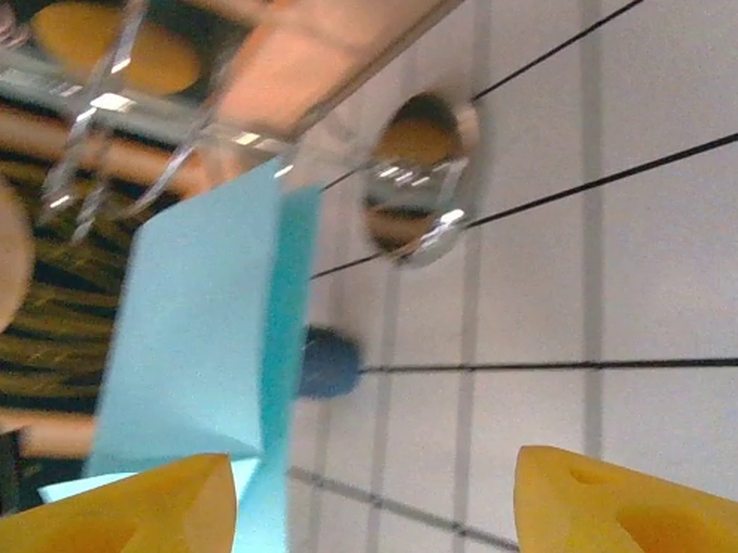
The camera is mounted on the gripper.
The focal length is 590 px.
Operator: Of point column 320, row 259 and point column 412, row 164, which sits deeper in the scene?
Robot: Point column 320, row 259
Operator: How far is point column 628, row 342 away from point column 589, row 199?
Robot: 3.3 in
Operator: Estimate the distance from the camera to point column 153, row 6.
Robot: 23.1 in
Operator: What distance is point column 128, row 292 from the camera at?
Robot: 9.5 in
Operator: Which one is closer up, point column 40, row 428 or point column 589, row 199?
Robot: Point column 589, row 199
Operator: What's the 3D distance point column 320, row 259 to point column 128, row 292?
Robot: 15.3 in
Operator: Checking: how far is point column 628, row 342 from my camera right now?
Robot: 11.4 in
Operator: how far away is point column 40, row 428 from point column 153, row 6
Robot: 19.2 in
